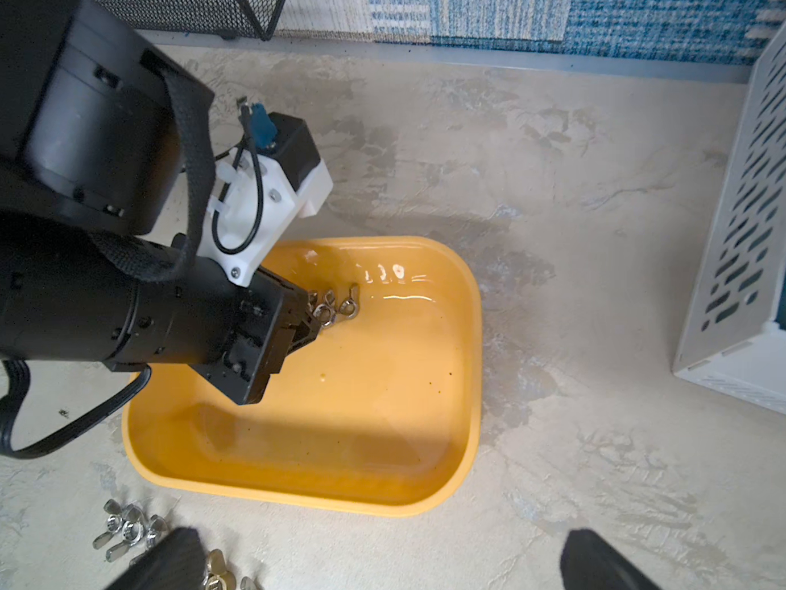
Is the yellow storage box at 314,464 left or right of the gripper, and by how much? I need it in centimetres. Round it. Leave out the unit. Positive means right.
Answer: -5
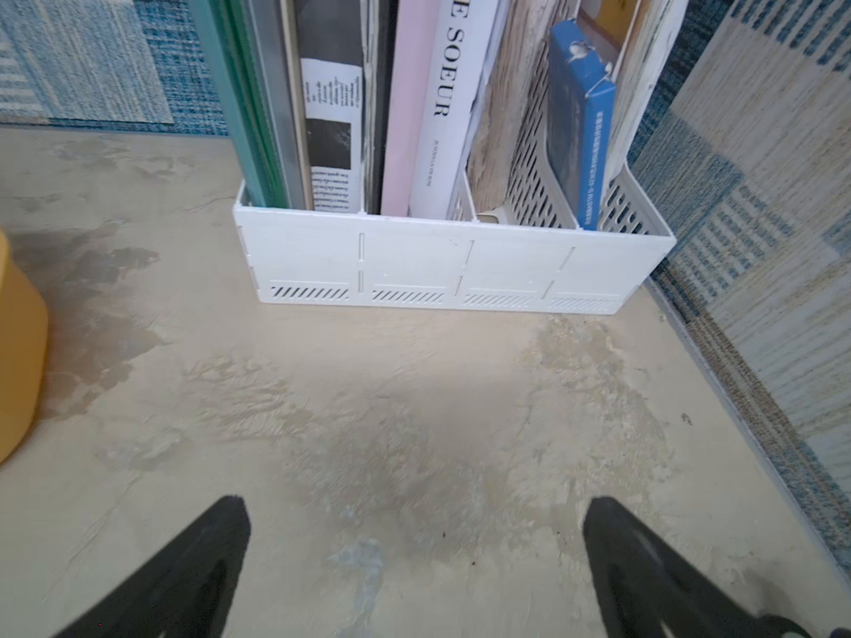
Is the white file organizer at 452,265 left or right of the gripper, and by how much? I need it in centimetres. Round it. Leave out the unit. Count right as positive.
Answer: 3
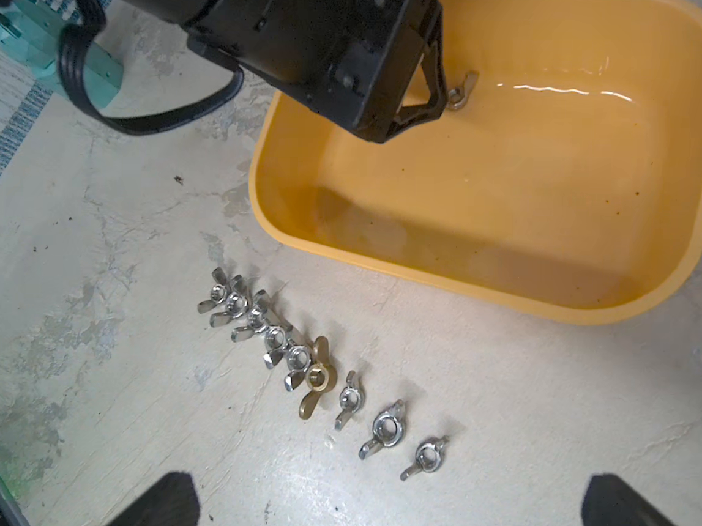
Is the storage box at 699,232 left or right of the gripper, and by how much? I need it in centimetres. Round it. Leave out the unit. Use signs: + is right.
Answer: 13
